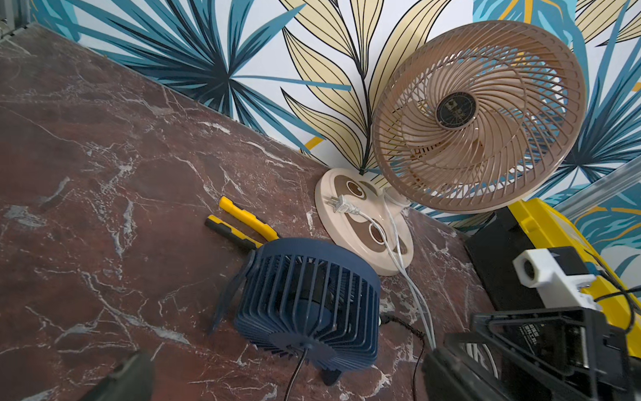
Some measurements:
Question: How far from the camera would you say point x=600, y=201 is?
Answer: 30.9 inches

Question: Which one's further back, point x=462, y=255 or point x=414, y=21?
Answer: point x=462, y=255

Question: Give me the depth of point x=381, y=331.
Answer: 16.4 inches

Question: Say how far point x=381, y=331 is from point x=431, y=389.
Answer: 13.6 inches

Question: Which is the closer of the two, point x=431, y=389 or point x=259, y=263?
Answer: point x=431, y=389

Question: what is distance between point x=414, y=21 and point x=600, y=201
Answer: 26.6 inches

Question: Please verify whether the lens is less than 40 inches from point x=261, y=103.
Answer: yes

